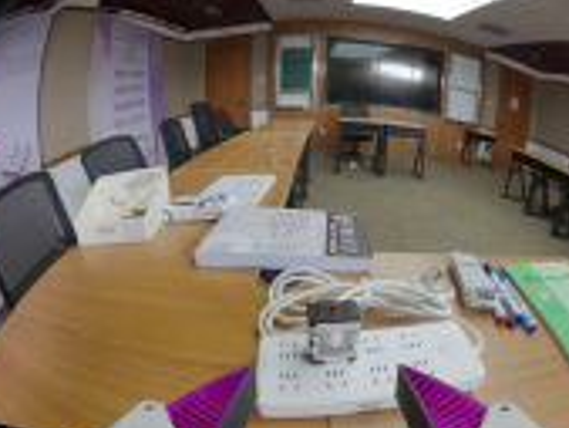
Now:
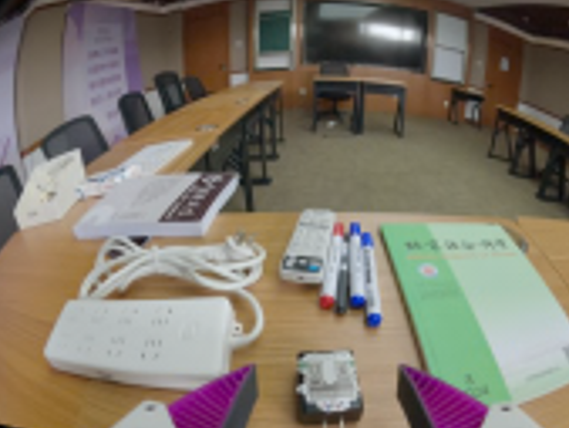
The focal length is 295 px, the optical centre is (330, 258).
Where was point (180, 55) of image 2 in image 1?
[202, 86]
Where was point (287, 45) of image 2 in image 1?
[308, 84]
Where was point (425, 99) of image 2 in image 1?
[440, 141]
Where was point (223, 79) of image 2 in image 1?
[244, 115]
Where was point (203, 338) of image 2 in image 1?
[458, 351]
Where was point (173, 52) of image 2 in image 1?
[196, 82]
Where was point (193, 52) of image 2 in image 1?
[215, 84]
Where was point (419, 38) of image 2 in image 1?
[434, 79]
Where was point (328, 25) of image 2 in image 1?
[348, 65]
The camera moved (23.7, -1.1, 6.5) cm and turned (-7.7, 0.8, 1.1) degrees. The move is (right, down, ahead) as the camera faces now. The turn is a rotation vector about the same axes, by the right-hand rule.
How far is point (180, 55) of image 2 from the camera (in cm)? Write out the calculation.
Same point in image 1: (202, 86)
Lens distortion: too large to triangulate
Depth: about 404.4 cm
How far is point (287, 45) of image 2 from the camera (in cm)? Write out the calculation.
Same point in image 1: (308, 84)
Lens distortion: too large to triangulate
Depth: about 417.7 cm
